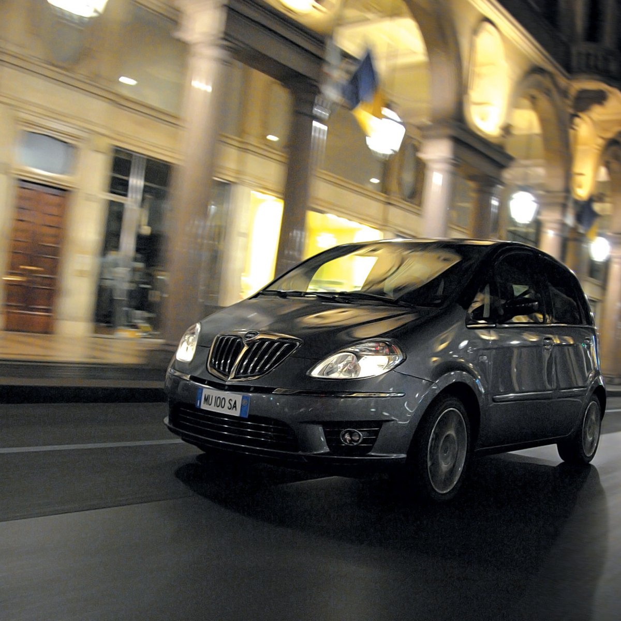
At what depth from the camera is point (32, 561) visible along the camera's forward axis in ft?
11.1

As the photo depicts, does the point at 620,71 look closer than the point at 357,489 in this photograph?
No

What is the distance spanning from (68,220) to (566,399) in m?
9.84

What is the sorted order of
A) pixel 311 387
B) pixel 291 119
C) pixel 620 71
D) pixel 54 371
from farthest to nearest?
pixel 620 71, pixel 291 119, pixel 54 371, pixel 311 387

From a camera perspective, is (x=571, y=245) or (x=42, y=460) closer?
(x=42, y=460)

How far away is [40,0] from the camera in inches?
534

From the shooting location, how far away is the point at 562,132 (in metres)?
22.6

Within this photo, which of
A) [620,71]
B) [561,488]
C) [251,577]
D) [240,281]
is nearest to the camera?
[251,577]

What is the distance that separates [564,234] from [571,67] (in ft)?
14.1

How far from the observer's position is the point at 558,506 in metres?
5.51

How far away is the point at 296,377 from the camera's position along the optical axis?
4613 millimetres

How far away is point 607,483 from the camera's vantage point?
21.7 ft

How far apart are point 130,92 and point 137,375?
22.9 ft

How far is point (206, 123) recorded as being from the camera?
37.6 feet

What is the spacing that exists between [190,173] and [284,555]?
8193 millimetres

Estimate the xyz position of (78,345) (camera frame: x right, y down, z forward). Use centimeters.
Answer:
(-339, 52, 1296)

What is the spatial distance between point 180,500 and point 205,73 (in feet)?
26.2

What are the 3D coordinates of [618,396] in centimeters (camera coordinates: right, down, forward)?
(762, 213, 2194)

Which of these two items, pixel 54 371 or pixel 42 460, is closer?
pixel 42 460

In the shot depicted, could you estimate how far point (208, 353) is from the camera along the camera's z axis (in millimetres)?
5016

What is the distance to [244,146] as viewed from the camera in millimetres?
17609

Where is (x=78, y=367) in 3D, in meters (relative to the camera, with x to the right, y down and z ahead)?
(-2.58, 0.64, 9.90)

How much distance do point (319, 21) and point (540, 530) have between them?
985 centimetres
